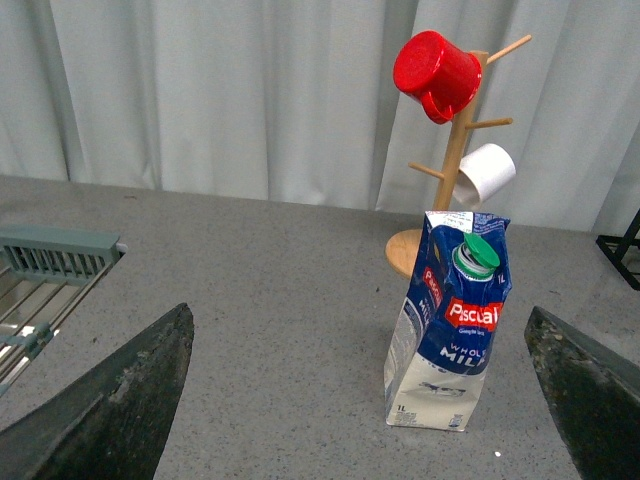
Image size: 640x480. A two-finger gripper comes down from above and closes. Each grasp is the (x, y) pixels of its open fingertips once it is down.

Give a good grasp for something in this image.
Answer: [[413, 241], [516, 300]]

